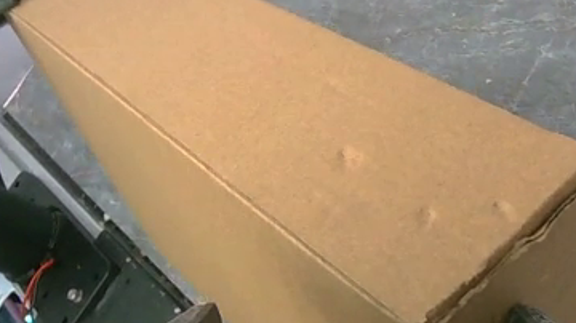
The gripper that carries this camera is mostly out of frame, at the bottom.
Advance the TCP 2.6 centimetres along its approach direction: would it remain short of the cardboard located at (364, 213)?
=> No.
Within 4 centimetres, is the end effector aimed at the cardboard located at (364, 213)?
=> Yes.
